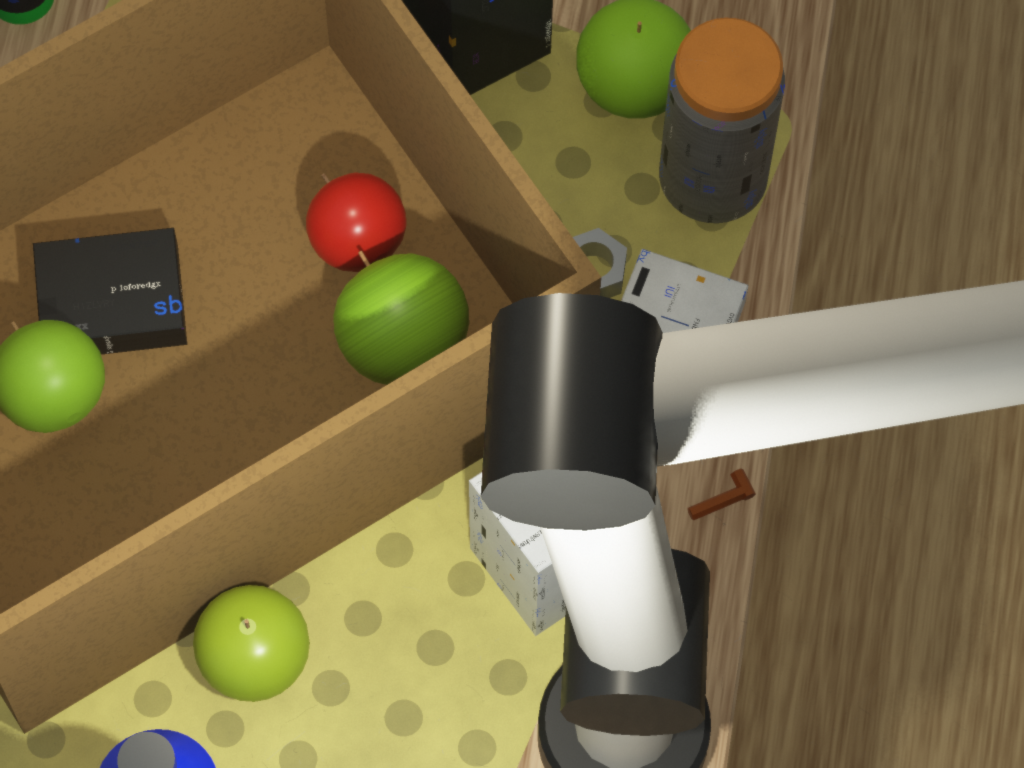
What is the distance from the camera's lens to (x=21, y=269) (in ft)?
6.562

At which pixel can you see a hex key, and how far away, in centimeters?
[725, 497], 194.1 centimeters

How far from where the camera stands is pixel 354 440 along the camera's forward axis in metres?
1.804

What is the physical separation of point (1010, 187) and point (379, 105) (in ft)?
3.594

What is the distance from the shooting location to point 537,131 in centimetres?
204.2

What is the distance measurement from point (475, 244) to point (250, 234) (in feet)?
0.464

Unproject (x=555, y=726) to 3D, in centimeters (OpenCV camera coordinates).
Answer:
(2.5, 19.7, 185.7)

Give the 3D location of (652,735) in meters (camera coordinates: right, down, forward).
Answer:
(0.076, 0.190, 1.737)

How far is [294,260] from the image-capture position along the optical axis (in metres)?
2.004

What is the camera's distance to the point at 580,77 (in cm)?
201.8

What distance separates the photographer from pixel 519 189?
1838 millimetres

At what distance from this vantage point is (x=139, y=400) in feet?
6.453

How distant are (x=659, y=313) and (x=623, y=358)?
0.566 m

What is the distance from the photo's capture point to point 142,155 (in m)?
2.031

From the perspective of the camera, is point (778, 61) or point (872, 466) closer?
point (778, 61)

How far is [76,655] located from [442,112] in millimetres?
382

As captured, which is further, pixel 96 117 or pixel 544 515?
pixel 96 117

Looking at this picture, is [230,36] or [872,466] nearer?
[230,36]
